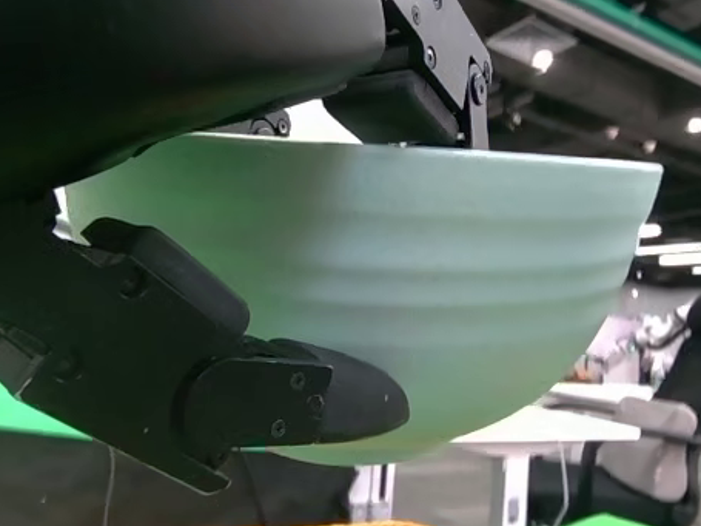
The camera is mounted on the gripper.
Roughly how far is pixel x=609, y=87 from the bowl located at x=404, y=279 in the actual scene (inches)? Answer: ~202.1 in
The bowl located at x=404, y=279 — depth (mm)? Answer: ~103 mm
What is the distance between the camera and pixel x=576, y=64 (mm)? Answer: ~4486 mm
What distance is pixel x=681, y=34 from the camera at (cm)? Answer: ~385.2 cm
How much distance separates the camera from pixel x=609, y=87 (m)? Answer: ~4.601 m
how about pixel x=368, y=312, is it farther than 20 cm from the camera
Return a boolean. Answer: False
